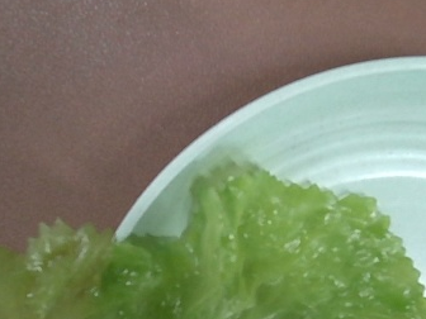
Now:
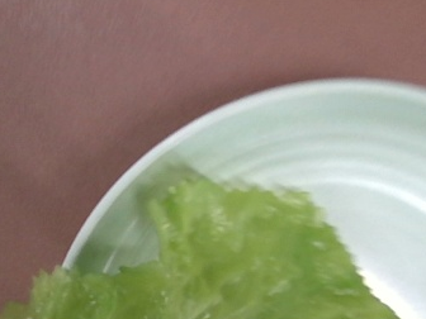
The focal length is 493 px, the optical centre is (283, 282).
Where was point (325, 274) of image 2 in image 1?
[390, 281]
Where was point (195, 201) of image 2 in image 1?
[249, 193]
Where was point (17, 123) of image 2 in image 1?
[43, 106]
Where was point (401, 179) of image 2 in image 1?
out of view
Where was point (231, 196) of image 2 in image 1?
[287, 192]
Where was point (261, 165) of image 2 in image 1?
[321, 156]
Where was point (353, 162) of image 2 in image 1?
[424, 154]
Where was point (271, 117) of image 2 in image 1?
[338, 100]
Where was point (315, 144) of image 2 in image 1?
[383, 133]
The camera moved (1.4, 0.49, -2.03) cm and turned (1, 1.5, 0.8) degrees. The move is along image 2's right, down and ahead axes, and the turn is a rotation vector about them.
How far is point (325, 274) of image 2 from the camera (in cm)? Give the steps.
In image 1: (390, 281)
Lens distortion: small
With the camera's turn undone = (390, 281) rotated by (-1, -1.5, -0.8) degrees = (377, 288)
Shift in x = 377 − 325 = 52 px
Pixels from centre = 377 − 283 = 94 px
Depth = (focal length × move right − pixels from centre × move ahead) ÷ shift = (493 × 1.4 − 94 × (-2.03)) ÷ 52 = (690.2 − (-190.82)) ÷ 52 = 881.02 ÷ 52 = 16.9 cm
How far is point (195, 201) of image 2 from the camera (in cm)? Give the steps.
In image 1: (249, 193)
Lens distortion: small
With the camera's turn undone = (249, 193) rotated by (-1, -1.5, -0.8) degrees = (235, 202)
Shift in x = 235 − 195 = 40 px
Pixels from centre = 235 − 283 = -48 px
Depth = (focal length × move right − pixels from centre × move ahead) ÷ shift = (493 × 1.4 − (-48) × (-2.03)) ÷ 40 = (690.2 − 97.44) ÷ 40 = 592.76 ÷ 40 = 14.8 cm
